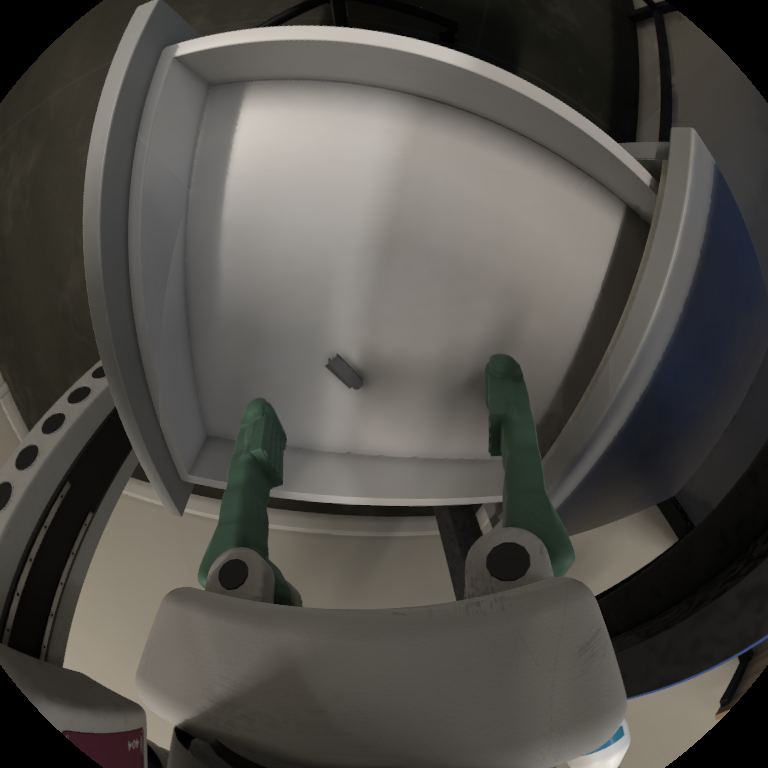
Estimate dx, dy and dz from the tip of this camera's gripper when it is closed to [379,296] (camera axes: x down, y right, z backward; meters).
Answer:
(-0.075, -0.001, -0.076)

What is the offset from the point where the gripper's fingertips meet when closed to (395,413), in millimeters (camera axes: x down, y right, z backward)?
(20, 14, -140)

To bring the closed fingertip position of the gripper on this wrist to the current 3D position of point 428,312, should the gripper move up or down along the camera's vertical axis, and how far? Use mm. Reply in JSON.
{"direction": "up", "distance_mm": 66}

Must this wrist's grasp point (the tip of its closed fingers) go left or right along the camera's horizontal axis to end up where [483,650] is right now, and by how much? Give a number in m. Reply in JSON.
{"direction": "right", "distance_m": 0.016}

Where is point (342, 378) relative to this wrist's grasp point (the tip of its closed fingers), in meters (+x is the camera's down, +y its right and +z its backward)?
(-0.013, -0.033, -0.111)

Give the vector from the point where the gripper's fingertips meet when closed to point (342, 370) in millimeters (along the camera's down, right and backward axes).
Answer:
(-20, -31, -99)

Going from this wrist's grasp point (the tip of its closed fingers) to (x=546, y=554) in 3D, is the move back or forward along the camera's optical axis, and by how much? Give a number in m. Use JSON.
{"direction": "back", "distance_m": 0.091}

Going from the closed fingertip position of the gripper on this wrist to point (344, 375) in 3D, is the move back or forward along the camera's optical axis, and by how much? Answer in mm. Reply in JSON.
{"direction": "forward", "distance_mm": 102}

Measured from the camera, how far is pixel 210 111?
11.2 centimetres

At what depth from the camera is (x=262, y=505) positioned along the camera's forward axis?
92 millimetres

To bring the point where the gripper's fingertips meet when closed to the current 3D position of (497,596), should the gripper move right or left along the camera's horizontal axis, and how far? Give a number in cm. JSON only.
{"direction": "right", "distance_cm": 2.1}

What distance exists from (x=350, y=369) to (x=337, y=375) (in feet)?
0.06

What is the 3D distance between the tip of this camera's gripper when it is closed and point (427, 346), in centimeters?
11.8

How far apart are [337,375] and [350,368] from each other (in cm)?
1.7

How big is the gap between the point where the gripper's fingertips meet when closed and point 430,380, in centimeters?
13.2

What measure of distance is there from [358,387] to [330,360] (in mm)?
35

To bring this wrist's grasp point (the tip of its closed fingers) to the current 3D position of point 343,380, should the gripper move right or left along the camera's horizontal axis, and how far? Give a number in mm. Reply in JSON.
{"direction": "left", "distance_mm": 32}

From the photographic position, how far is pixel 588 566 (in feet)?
2.01

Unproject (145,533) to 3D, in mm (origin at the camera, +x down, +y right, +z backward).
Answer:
(655, -1044, -824)

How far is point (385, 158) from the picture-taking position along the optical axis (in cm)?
15.5
